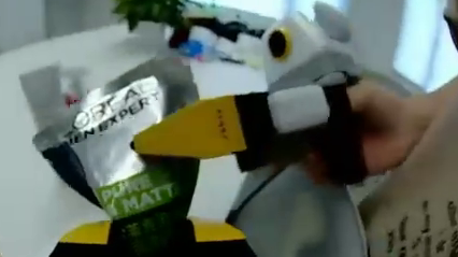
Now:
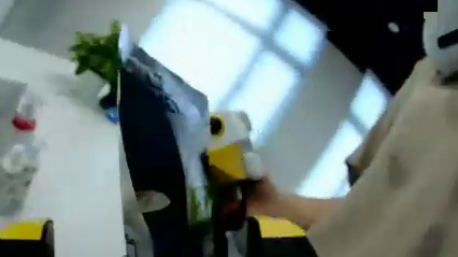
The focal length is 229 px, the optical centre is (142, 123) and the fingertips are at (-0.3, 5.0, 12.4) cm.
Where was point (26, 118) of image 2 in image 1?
[78, 94]
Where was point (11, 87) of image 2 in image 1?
[43, 76]
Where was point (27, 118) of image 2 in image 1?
[79, 93]
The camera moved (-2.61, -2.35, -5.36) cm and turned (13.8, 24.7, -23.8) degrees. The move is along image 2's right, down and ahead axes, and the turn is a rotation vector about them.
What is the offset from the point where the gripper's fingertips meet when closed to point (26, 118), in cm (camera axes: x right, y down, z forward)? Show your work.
Match in image 1: (78, 94)
Lens distortion: too large to triangulate
Depth by eye: about 30.5 cm
Right of the camera: about -17.1 cm
Down from the camera: about -0.7 cm
From the fingertips = (right, down, depth) - fingertips = (-17.1, -0.7, 30.5) - (-0.3, 5.0, 12.4) = (-16.8, -5.7, 18.1) cm
Would closing now pinch that exact spot? no
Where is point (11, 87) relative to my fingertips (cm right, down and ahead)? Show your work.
Match in image 1: (43, 76)
Lens distortion: too large to triangulate
Depth by eye: about 24.9 cm
Right of the camera: about -16.4 cm
Down from the camera: about -4.5 cm
From the fingertips = (right, down, depth) - fingertips = (-16.4, -4.5, 24.9) - (-0.3, 5.0, 12.4) = (-16.1, -9.5, 12.5) cm
Would closing now pinch that exact spot? no
